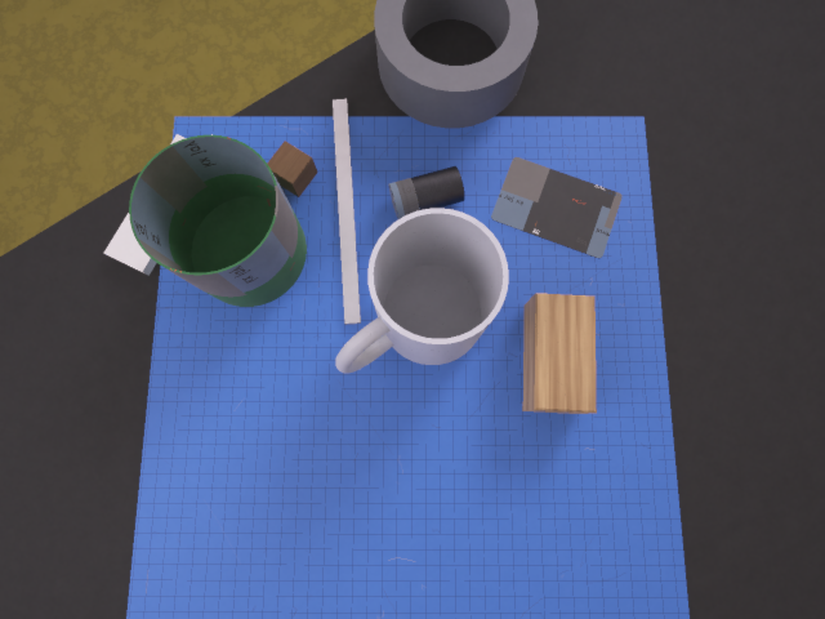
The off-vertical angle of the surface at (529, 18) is 90 deg.
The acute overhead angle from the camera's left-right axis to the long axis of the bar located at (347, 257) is 85 deg.
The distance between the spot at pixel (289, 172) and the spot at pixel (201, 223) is 76 millimeters.
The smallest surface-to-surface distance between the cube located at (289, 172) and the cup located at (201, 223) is 12 millimeters.
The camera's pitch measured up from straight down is 12 deg.
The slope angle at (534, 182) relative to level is 0 deg.
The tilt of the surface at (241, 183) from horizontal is 89 deg.
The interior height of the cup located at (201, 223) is 85 millimeters.
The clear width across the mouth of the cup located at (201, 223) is 82 millimeters.
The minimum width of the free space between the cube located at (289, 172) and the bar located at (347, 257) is 14 millimeters.
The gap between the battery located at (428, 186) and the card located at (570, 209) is 24 millimeters.
